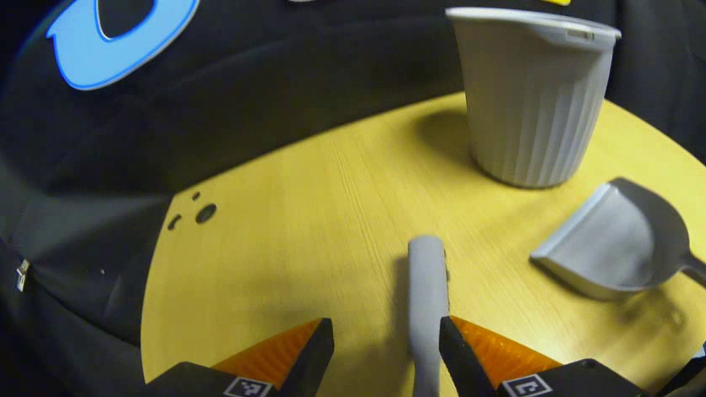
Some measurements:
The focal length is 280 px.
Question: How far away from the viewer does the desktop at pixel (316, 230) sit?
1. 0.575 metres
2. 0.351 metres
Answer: 2

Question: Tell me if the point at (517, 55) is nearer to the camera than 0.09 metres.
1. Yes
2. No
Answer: 2

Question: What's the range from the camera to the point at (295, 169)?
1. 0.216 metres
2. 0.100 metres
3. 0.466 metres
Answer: 3

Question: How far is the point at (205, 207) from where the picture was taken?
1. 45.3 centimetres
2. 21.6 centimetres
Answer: 1

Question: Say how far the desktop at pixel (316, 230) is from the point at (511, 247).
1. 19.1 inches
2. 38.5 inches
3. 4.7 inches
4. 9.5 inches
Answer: 4

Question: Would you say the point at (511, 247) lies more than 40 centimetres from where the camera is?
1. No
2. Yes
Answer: 1

